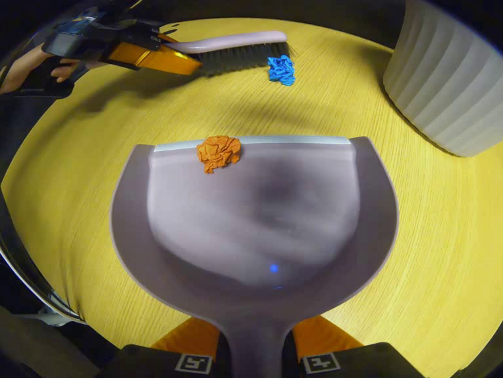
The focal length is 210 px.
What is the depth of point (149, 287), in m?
0.114
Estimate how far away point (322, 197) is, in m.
0.175
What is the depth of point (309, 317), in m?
0.106
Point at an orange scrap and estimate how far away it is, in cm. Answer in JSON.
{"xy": [218, 152], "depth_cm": 17.6}
